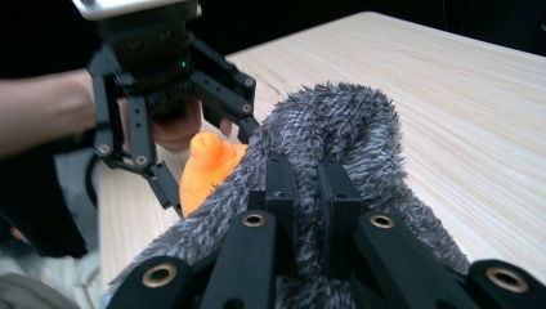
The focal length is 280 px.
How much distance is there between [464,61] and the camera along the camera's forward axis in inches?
16.32

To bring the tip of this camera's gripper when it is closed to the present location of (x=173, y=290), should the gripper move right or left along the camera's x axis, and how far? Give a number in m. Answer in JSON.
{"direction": "left", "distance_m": 0.027}

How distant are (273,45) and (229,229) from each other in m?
0.556

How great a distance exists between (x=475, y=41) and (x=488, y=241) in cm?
39.0

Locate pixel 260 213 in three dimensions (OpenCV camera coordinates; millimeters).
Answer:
(-3, 15, 70)

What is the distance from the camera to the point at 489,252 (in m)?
0.204

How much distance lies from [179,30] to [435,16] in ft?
5.261

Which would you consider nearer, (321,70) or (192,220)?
(192,220)

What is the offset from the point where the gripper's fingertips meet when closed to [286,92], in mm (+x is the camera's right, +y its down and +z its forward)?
(12, -100, 308)

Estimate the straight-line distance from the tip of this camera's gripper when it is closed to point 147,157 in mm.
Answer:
95

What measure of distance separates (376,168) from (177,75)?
0.496 feet

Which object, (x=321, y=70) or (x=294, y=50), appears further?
(x=294, y=50)

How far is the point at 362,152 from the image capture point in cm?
9.7

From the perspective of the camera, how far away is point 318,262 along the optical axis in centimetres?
8.1

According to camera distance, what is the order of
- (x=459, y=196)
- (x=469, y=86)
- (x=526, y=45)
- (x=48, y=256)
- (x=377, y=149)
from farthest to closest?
(x=526, y=45), (x=48, y=256), (x=469, y=86), (x=459, y=196), (x=377, y=149)

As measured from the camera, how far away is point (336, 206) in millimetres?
73

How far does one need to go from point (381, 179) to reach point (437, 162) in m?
0.223

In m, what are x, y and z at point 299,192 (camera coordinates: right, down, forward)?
(0.008, 0.012, 0.088)

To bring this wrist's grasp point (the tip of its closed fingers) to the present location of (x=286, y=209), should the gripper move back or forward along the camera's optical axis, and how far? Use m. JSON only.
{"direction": "back", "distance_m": 0.039}

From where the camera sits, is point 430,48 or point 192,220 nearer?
point 192,220

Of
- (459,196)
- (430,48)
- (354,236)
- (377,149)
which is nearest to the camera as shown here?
(354,236)

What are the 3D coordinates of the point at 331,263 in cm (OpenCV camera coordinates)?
(1.6, 3.0, 7.7)

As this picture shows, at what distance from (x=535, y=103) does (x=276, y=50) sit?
397 mm

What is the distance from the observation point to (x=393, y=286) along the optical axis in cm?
5.1

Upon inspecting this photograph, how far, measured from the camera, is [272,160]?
92mm

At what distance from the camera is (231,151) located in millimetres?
153

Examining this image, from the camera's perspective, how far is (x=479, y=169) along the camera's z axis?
26.2 cm
